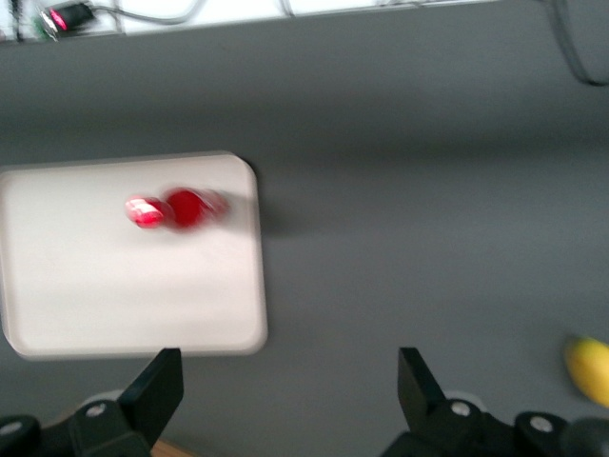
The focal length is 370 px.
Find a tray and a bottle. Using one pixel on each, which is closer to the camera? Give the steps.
Tray: at (115, 294), depth ≈ 53.1 cm
Bottle: at (177, 208), depth ≈ 39.9 cm
Depths: 39.9 < 53.1
Answer: bottle
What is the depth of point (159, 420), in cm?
12.0
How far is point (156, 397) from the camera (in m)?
0.117
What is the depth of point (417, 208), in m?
0.494
